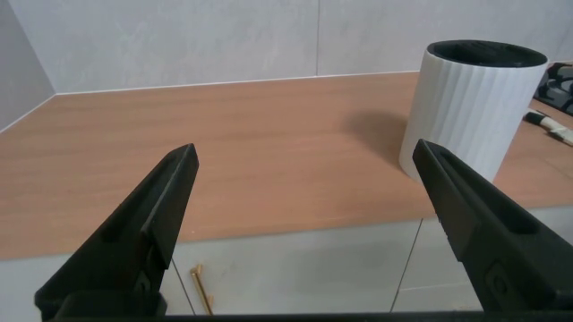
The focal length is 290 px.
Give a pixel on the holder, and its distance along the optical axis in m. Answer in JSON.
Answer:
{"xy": [470, 106], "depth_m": 0.378}

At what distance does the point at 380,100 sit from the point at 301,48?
285mm

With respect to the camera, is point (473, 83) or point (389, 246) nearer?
point (473, 83)

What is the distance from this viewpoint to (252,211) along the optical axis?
44.0cm

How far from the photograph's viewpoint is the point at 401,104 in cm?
74.0

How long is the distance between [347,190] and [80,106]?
2.410ft

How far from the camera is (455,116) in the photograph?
0.394 m

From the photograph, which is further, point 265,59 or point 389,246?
point 265,59

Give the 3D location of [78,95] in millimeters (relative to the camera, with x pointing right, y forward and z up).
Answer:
(-599, 841, 203)

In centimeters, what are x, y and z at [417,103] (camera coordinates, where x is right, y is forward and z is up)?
(19.9, 44.6, 9.4)

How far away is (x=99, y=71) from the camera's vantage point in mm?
825

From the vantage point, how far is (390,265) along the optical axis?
52.1 cm

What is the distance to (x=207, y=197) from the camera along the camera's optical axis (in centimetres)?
46.8

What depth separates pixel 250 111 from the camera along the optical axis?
720mm

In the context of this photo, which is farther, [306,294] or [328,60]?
[328,60]

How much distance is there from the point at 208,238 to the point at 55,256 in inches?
7.96

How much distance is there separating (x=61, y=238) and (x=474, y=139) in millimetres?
585

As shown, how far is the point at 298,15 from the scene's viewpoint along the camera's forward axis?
81.1 centimetres
